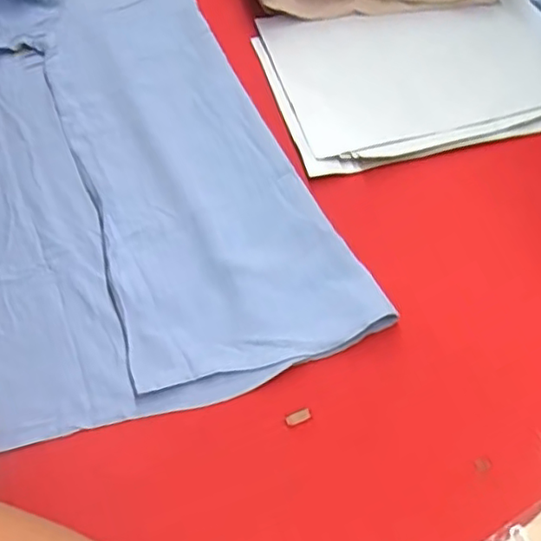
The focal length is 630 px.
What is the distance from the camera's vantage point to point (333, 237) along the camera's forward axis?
51.5cm

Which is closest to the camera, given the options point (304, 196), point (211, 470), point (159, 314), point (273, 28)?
point (211, 470)

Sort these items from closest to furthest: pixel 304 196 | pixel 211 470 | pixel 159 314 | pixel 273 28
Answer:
1. pixel 211 470
2. pixel 159 314
3. pixel 304 196
4. pixel 273 28

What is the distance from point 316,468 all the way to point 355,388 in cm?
6.2

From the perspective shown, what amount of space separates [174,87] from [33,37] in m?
0.17

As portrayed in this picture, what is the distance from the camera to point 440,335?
1.511 ft

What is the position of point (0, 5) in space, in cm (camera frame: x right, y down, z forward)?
(-28.3, -27.7, 66.4)

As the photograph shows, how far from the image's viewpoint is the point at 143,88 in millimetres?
616

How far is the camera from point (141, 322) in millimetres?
470

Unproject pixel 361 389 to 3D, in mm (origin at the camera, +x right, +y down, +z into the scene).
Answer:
(64, 84, 446)

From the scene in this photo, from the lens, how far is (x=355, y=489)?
410 millimetres

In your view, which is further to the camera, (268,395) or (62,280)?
(62,280)

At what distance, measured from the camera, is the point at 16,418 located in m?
0.43

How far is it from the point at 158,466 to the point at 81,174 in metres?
0.27

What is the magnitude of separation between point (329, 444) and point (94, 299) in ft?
0.69

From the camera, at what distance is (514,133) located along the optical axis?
57.9 cm

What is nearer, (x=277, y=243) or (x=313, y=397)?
(x=313, y=397)

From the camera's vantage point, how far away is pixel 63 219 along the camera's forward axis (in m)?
0.53

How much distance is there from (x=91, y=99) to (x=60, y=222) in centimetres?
15.5

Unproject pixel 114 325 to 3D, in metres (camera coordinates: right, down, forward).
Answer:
(-0.120, 0.042, 0.481)

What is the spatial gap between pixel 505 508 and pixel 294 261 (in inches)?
8.95

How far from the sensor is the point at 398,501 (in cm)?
40.4

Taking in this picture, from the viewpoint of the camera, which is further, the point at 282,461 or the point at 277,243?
the point at 277,243
